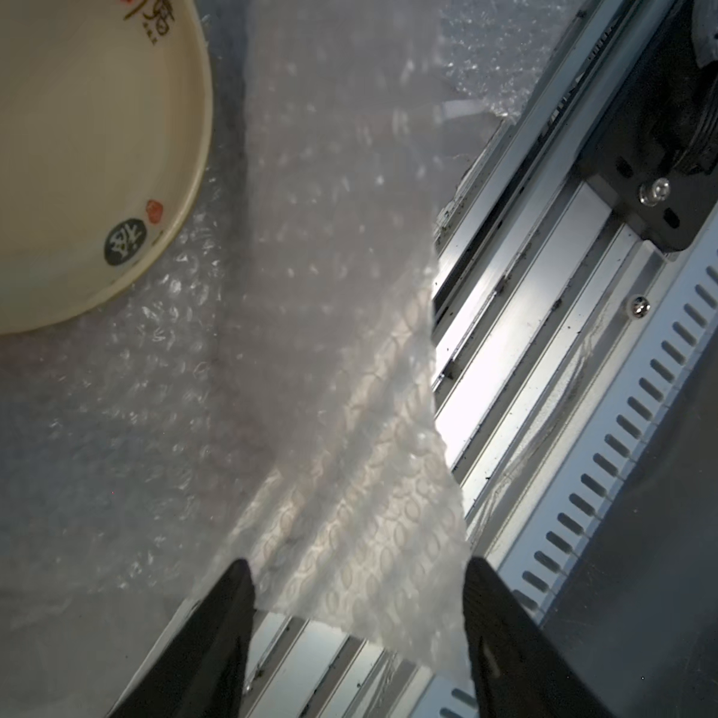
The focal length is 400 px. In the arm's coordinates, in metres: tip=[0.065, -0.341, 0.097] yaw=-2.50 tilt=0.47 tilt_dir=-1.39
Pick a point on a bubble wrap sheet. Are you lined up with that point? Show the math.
Bubble wrap sheet: pixel (40, 482)
Going straight down, the gripper lands at: (320, 467)
Gap right in the image ≈ -0.105 m
Gap up in the image ≈ 0.002 m
Image right, in the arm's axes = (cos(yaw), sin(yaw)) = (cos(-2.50), sin(-2.50)) = (-0.801, -0.598)
Image up, in the arm's axes = (-sin(yaw), cos(yaw)) = (0.598, -0.801)
Move = gap right * image right + gap up * image up = -0.105 * (-0.801, -0.598) + 0.002 * (0.598, -0.801) = (0.085, 0.061) m
Target = tip + move = (0.065, -0.341) + (0.085, 0.061) = (0.150, -0.280) m
Distance to move = sqrt(0.085^2 + 0.061^2) = 0.105 m
Lined up (within 0.02 m)? 0.105 >= 0.02, so no
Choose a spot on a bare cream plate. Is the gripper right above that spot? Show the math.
Bare cream plate: pixel (5, 128)
Going straight down, the gripper lands at: (320, 467)
Gap right in the image ≈ -0.108 m
Gap up in the image ≈ 0.121 m
Image right, in the arm's axes = (cos(yaw), sin(yaw)) = (cos(-2.50), sin(-2.50)) = (-0.801, -0.598)
Image up, in the arm's axes = (-sin(yaw), cos(yaw)) = (0.598, -0.801)
Move = gap right * image right + gap up * image up = -0.108 * (-0.801, -0.598) + 0.121 * (0.598, -0.801) = (0.159, -0.032) m
Target = tip + move = (0.065, -0.341) + (0.159, -0.032) = (0.224, -0.373) m
Distance to move = sqrt(0.159^2 + (-0.032)^2) = 0.162 m
Lined up (within 0.02 m)? 0.162 >= 0.02, so no
